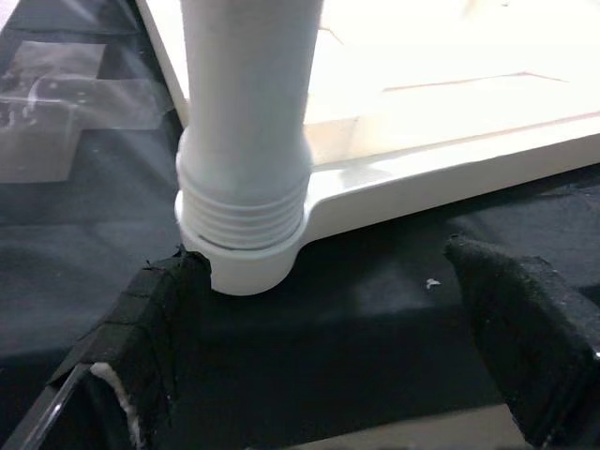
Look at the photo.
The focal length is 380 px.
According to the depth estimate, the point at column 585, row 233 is 201 mm from the camera.
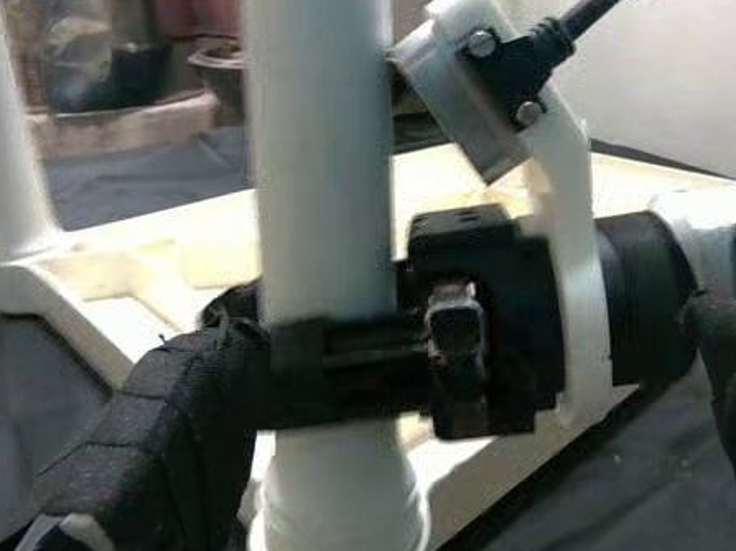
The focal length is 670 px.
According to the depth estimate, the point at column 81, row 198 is 673 mm from the camera.
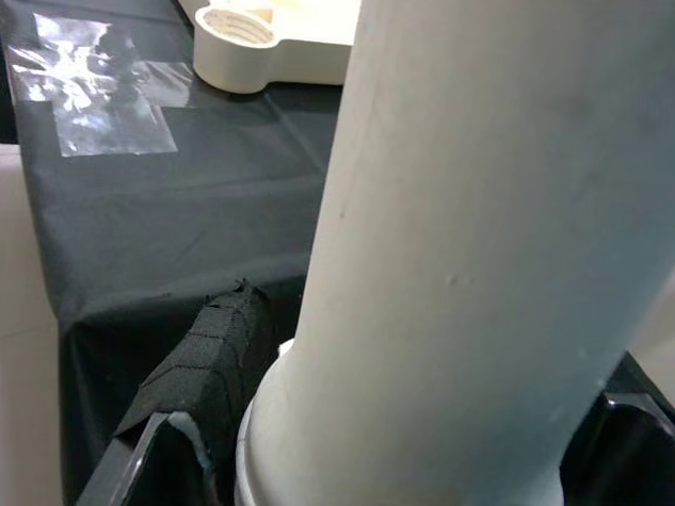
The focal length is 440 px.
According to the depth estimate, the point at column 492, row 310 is 52 mm from the camera.
